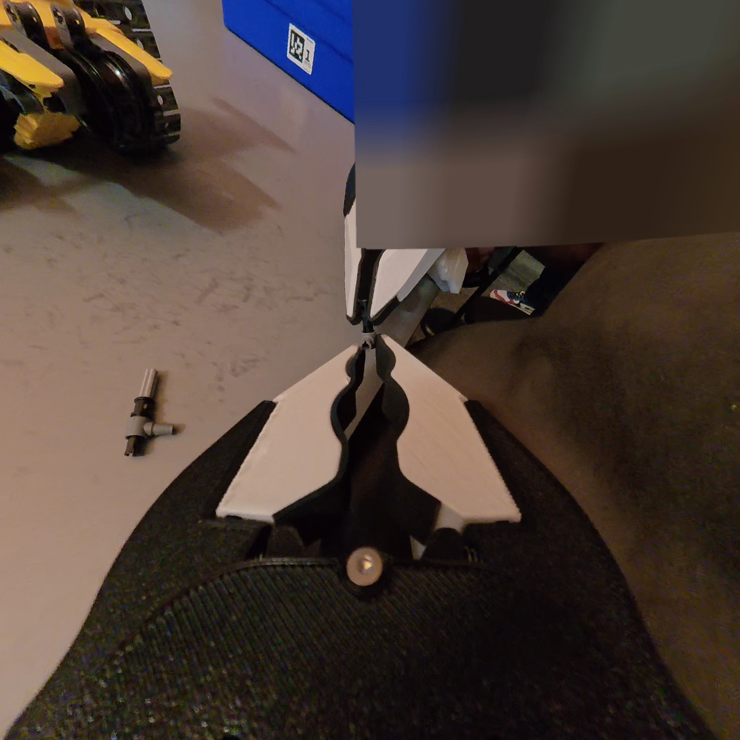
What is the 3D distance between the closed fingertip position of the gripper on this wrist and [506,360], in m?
0.09

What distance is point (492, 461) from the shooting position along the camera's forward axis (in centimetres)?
7.6

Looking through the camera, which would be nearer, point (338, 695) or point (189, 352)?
point (338, 695)

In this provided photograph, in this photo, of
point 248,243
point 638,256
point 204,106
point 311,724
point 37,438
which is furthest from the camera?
point 204,106

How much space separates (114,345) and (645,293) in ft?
0.75

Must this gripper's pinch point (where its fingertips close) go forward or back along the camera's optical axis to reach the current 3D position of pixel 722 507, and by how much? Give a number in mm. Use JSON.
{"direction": "back", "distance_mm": 83}

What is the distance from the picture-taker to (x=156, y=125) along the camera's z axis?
0.674 feet

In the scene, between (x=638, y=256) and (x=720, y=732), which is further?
(x=638, y=256)

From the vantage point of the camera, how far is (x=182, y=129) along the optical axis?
0.25 metres

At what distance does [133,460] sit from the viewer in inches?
4.83

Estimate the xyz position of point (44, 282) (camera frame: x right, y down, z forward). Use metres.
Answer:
(-0.154, -0.041, 0.147)

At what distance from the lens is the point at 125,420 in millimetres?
129

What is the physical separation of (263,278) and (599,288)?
7.38 inches

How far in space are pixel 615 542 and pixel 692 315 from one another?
0.253 feet

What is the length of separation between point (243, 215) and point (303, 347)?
0.12 metres

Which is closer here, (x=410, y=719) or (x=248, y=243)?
(x=410, y=719)

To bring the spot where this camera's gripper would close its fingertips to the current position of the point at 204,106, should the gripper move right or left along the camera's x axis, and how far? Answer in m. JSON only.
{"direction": "left", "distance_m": 0.152}

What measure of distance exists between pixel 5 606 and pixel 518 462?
0.15 meters

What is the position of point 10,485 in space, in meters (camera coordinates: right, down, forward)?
(-0.123, 0.040, 0.106)

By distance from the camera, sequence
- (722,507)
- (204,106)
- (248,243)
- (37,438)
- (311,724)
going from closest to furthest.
(311,724) < (722,507) < (37,438) < (248,243) < (204,106)

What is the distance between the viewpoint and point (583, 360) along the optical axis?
133mm

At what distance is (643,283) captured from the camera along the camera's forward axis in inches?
5.07

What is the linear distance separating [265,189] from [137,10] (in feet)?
0.34

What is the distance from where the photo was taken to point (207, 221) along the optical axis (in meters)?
0.21

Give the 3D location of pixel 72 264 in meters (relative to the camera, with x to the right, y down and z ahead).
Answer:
(-0.150, -0.053, 0.157)

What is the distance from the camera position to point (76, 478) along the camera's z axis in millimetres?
113

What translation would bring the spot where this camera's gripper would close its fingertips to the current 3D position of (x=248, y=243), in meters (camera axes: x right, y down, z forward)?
(-0.083, -0.072, 0.058)
